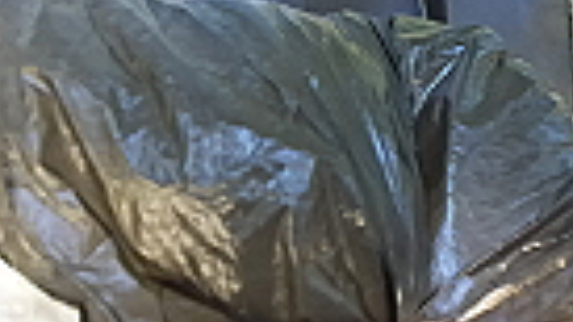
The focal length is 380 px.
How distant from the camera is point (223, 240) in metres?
0.127

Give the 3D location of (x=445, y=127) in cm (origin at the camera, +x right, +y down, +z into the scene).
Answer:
(5.3, -1.1, 12.7)

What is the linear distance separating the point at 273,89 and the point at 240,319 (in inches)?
3.15

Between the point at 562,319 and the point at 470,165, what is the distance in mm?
57

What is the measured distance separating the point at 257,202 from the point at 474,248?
71 mm

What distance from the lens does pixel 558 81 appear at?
548mm

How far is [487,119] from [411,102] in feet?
0.083

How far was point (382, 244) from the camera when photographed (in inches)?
4.59

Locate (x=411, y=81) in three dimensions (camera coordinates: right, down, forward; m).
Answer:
(0.046, -0.029, 0.140)

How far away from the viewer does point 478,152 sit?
0.404 ft

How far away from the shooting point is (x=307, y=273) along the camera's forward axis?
0.120 metres

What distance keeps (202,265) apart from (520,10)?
613 millimetres

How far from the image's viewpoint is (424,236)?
4.64 inches

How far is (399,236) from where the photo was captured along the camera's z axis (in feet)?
0.384

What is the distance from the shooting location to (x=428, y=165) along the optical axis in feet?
0.422

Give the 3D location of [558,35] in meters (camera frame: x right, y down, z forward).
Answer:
(0.405, -0.187, 0.561)

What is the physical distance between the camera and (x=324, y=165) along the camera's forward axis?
122 mm
